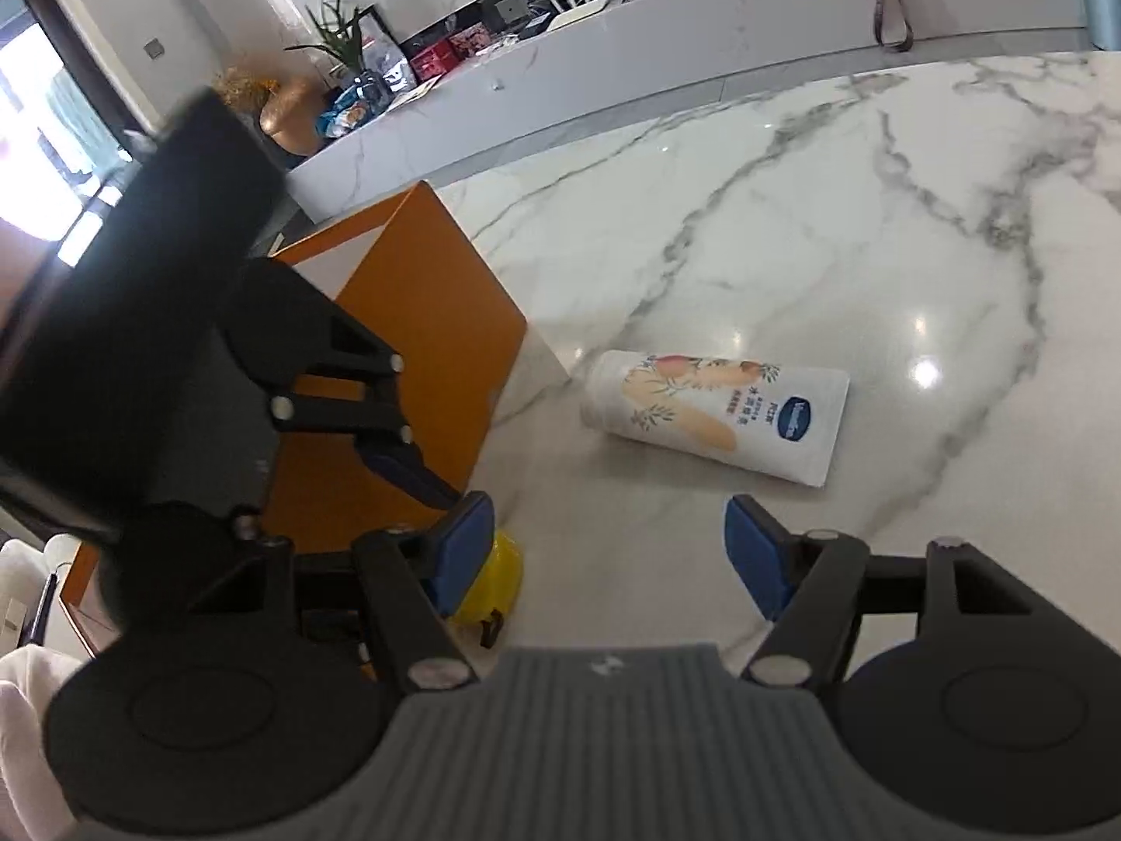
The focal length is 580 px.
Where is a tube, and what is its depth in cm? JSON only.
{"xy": [717, 415], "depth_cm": 23.6}
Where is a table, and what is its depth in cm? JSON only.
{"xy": [970, 248], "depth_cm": 24.4}
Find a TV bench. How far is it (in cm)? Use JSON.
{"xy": [699, 23], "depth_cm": 138.7}
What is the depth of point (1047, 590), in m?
0.139
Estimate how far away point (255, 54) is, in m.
1.964
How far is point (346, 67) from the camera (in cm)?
189.4
